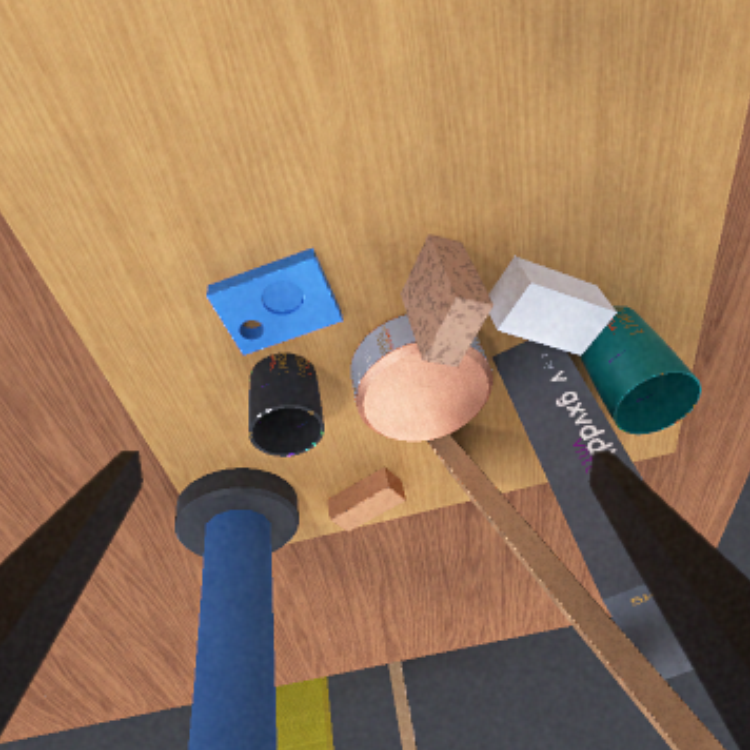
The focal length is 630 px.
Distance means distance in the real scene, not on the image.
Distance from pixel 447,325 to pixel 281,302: 3.9 in
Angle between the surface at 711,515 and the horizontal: 0 degrees
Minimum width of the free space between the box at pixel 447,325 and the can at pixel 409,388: 0.2 in
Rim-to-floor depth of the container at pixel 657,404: 2.5 in
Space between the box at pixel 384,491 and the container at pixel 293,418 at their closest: 3.9 in
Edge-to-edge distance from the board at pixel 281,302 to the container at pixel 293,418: 0.6 in
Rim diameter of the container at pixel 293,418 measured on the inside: 1.6 in
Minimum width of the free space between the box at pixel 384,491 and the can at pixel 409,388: 2.5 in
